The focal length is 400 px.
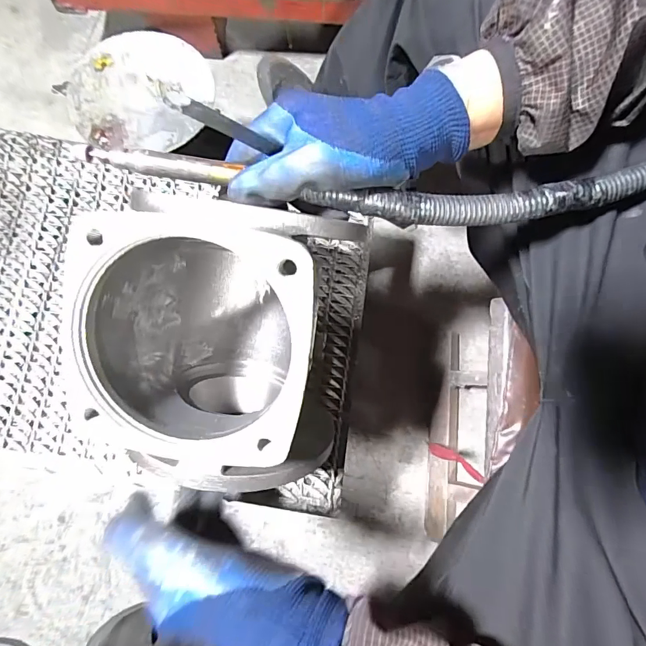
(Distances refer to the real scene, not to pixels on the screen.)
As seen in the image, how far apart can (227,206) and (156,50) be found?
1.266ft

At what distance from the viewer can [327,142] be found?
23.1 centimetres

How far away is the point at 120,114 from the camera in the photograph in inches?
18.38

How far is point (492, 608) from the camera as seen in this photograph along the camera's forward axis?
267 mm

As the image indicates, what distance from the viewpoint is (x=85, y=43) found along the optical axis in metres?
0.757

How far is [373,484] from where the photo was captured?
625 mm

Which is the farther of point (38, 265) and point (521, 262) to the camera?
point (38, 265)

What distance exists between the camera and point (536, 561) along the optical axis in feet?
0.915

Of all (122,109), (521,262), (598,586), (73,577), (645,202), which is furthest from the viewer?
(73,577)

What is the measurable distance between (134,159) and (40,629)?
687 millimetres

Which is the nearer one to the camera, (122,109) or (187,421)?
(187,421)

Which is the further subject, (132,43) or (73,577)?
(73,577)

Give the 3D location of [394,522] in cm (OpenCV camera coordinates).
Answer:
(10.9, 30.5, 61.5)

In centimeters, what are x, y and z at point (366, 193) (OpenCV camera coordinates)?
(2.8, -8.5, 26.4)

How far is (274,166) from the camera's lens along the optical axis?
240 millimetres

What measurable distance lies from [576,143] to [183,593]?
361 mm

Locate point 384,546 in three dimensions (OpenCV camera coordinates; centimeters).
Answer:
(9.3, 33.7, 60.9)

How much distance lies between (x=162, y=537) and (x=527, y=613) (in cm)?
23.7

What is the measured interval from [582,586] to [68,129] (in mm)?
925

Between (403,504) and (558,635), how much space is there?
0.379 metres

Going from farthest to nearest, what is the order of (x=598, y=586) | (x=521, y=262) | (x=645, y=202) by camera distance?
1. (x=521, y=262)
2. (x=645, y=202)
3. (x=598, y=586)

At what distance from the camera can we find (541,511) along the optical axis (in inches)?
11.57

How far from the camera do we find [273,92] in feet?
2.124
